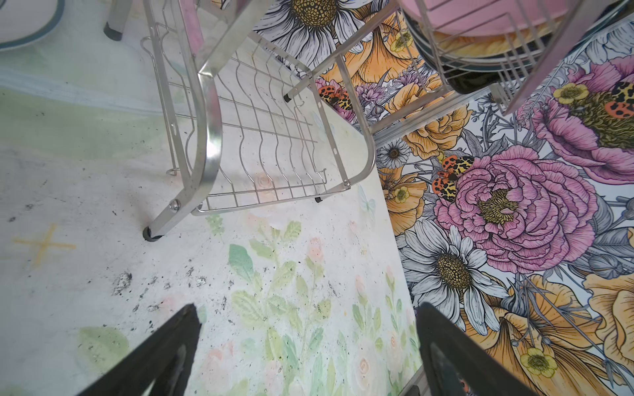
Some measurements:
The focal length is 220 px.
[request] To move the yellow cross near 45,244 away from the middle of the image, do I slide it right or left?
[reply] left
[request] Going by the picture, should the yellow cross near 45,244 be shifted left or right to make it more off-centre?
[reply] left
